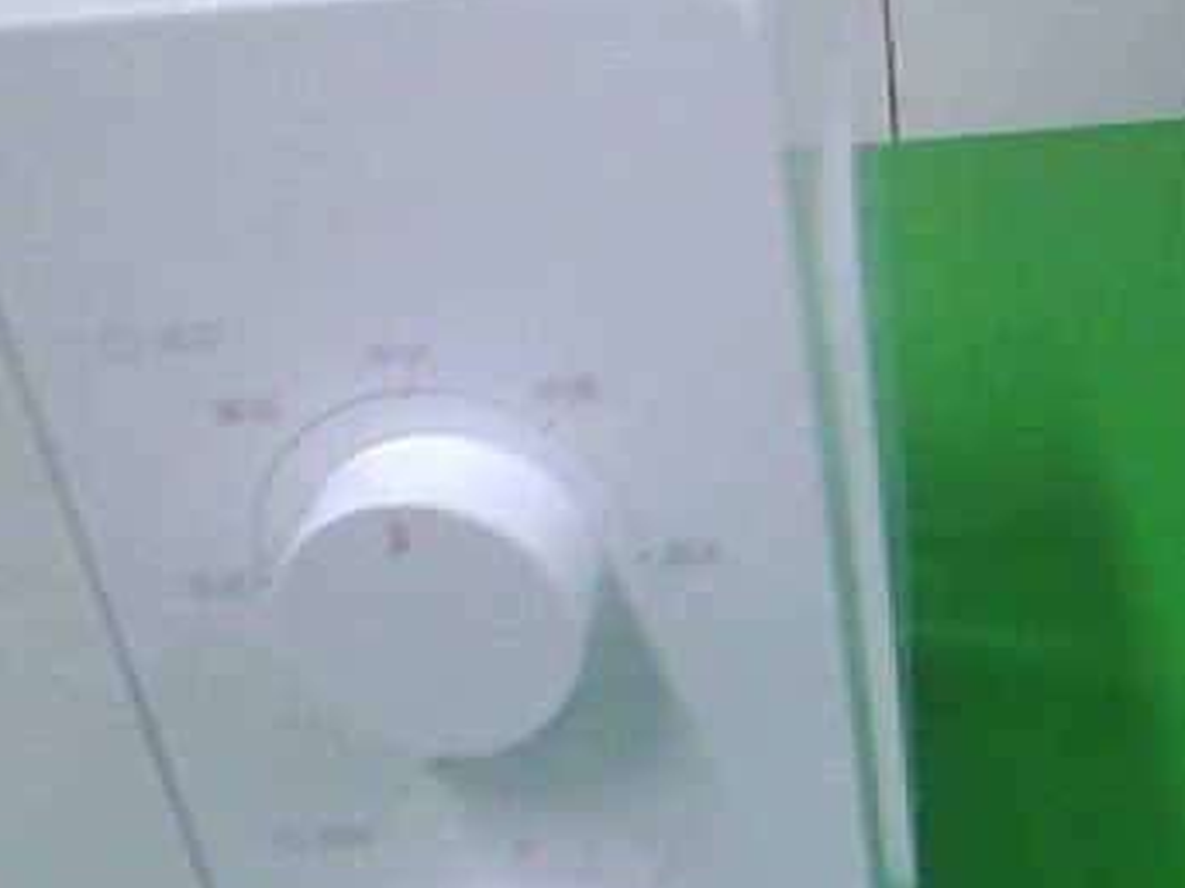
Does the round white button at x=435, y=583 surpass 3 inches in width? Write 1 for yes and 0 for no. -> 0
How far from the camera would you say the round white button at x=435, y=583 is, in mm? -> It's 196 millimeters away.
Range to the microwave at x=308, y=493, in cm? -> That's 20.4 centimeters.
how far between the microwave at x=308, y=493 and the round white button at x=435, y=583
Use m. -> Close to 0.021 meters.
